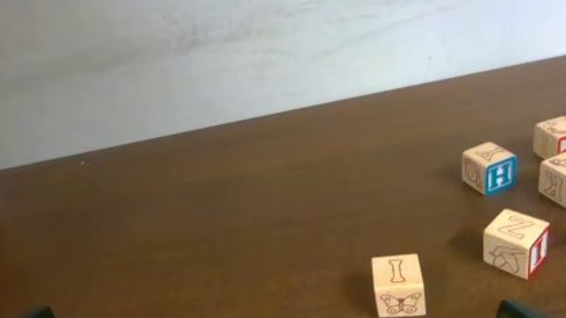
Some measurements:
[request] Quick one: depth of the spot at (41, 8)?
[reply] 56.7 cm.
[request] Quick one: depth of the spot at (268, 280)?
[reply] 34.5 cm.
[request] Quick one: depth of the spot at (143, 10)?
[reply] 56.5 cm.
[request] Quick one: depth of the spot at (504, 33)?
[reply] 57.0 cm.
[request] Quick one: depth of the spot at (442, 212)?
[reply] 36.8 cm.
